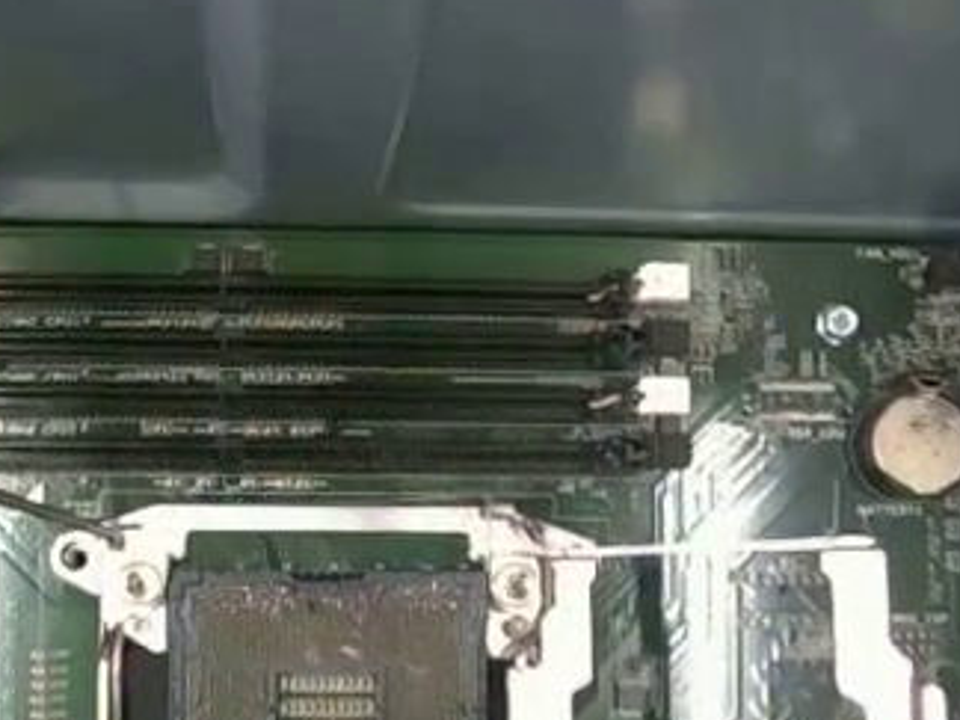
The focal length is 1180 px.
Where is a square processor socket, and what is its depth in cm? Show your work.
Position in the image: (315, 688)
Edges: (170, 712), (487, 712)
Size in pixels = 487 - 170 = 317 px
Actual size ≈ 5.9 cm
Depth = focal length × actual size / size in pixels = 1180 × 5.9 / 317 = 22.0 cm
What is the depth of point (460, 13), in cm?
14.5
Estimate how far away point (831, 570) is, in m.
0.228
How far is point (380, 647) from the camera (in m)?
0.219
